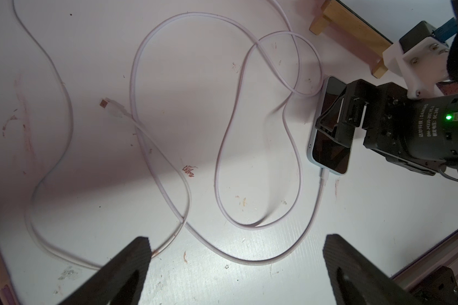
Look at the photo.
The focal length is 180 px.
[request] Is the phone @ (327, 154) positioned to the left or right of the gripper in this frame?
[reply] right
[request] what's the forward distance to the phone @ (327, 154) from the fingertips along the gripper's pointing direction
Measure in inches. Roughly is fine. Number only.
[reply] 7
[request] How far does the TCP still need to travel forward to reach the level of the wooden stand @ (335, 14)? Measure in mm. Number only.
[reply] 276
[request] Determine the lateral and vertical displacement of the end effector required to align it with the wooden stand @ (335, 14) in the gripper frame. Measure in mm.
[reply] 152 right, 122 up
